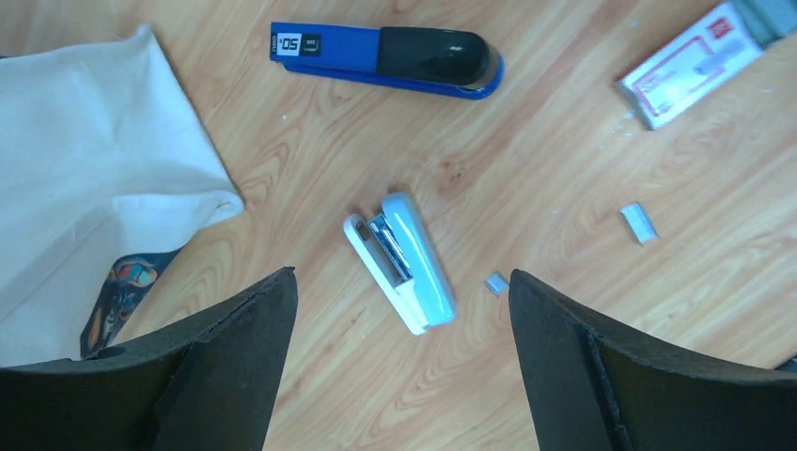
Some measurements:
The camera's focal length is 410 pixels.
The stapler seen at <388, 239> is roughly 4.7 cm across.
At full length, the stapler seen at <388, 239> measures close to 9.2 cm.
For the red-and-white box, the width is 3.9 cm.
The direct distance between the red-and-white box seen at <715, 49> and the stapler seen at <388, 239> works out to 23.4 cm.
